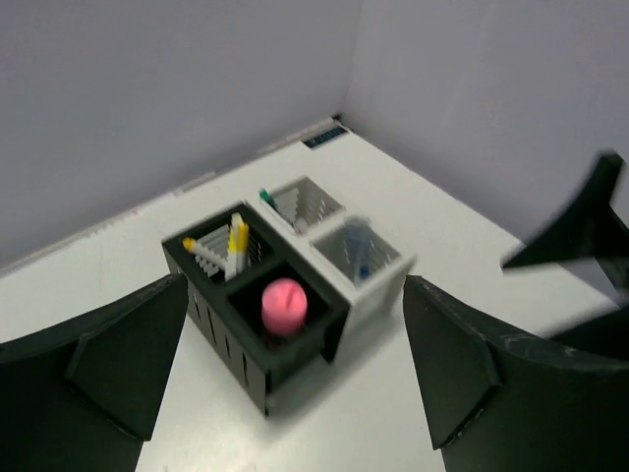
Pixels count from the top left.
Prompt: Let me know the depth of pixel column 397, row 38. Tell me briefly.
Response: It's about 70 cm away.

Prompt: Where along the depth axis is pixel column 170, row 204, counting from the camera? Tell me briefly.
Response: Approximately 64 cm.

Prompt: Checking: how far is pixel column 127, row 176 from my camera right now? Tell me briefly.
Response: That's 61 cm.

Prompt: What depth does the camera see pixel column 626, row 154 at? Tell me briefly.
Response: 52 cm or so.

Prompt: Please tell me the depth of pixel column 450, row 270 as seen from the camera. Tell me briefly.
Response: The depth is 59 cm.

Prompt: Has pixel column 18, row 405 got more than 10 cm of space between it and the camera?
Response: no

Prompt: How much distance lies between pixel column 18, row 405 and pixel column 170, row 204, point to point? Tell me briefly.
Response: Approximately 60 cm.

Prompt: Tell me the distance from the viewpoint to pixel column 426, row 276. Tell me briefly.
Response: Maybe 58 cm.

